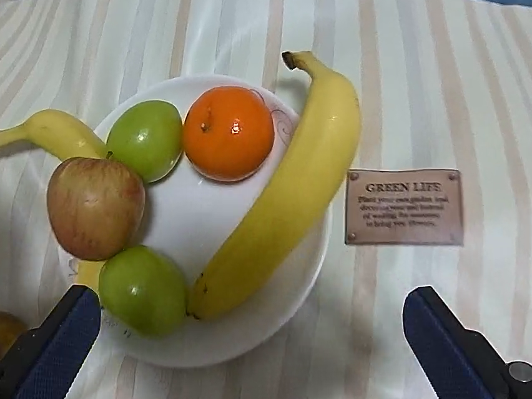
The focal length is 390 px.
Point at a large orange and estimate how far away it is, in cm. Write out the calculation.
Location: (230, 125)
Opposite edges: (224, 181), (233, 86)
Apparent size = √((233 - 224)² + (181 - 86)²) = 95 px
Actual size ≈ 6.0 cm
Distance = focal length · actual size / apparent size = 390 · 6.0 / 95 = 24.6 cm
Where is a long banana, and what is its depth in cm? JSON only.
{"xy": [310, 175], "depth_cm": 20.6}
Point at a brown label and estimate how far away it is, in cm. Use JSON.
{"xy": [414, 206], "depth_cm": 21.3}
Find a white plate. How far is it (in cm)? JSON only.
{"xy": [192, 211], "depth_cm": 26.7}
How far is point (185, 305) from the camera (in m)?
0.229
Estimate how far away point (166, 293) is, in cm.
21.9
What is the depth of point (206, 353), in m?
0.221
